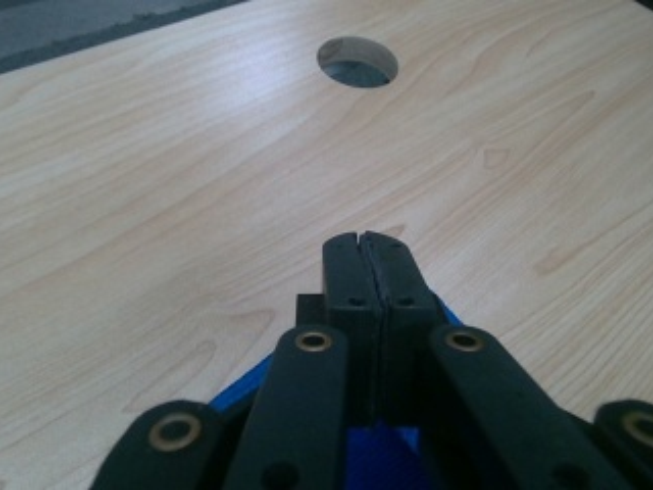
The point at (417, 182) appears at a camera distance of 8.6 in.
Looking through the camera, the point at (21, 388) is about 5.7 in away.
Of the pair the point at (152, 131) and the point at (572, 127), the one farther out is the point at (572, 127).
Between the point at (507, 313) and the point at (349, 288), the greater distance from the camera belongs to the point at (507, 313).
The camera depth at the point at (5, 131) is 8.0 in.
Measured in 3D, the distance from the point at (21, 388) to the point at (152, 131) is 5.0 in.
